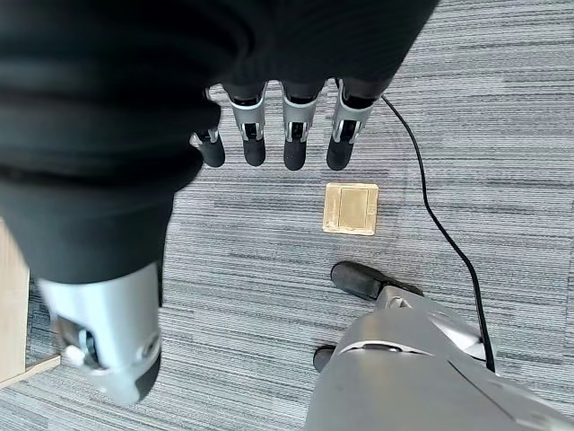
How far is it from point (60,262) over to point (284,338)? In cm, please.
62.2 centimeters
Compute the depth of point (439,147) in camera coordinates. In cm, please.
55.4 centimeters
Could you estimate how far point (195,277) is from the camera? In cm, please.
67.1 centimeters
